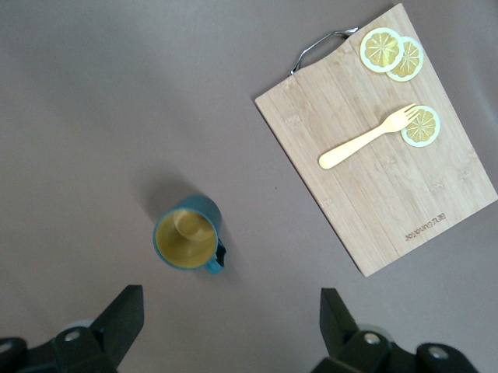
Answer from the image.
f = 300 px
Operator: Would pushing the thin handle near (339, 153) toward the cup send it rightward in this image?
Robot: no
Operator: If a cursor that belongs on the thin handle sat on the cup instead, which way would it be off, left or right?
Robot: left
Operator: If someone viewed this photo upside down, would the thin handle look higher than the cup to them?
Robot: no
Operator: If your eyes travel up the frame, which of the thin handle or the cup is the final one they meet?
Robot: the thin handle
